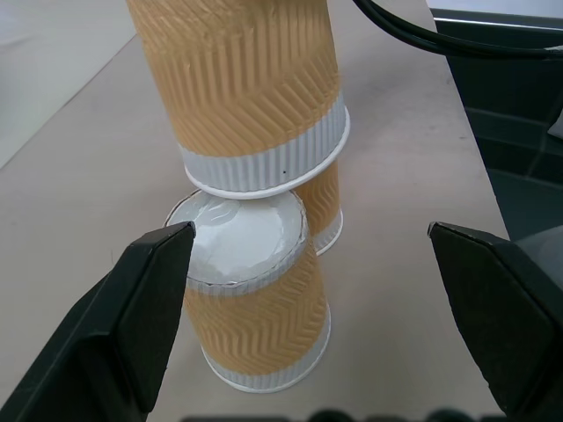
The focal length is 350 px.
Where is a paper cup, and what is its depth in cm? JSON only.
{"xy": [244, 70], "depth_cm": 9.7}
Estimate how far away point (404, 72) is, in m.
0.351
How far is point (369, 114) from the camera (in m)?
0.305
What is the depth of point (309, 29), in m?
0.101
